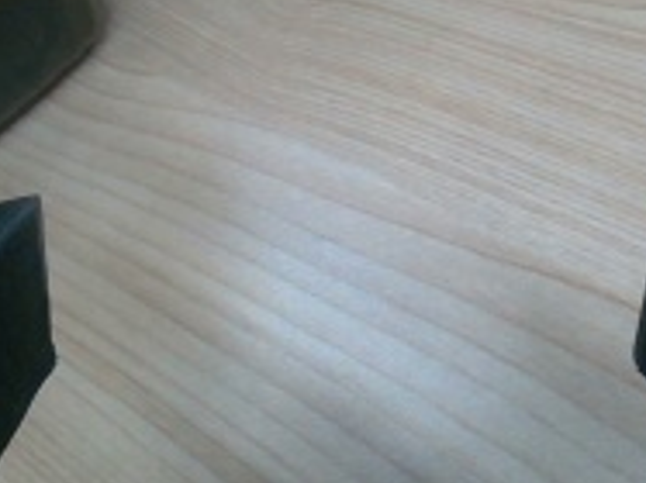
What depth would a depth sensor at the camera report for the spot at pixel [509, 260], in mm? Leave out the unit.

164

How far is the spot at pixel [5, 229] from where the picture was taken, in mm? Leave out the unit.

83

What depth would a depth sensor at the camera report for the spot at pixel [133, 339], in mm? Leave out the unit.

159

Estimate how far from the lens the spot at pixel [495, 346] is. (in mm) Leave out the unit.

153

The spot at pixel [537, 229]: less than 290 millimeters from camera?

Yep

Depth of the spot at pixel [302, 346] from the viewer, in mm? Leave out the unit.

156

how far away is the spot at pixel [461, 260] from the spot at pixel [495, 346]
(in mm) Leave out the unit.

21

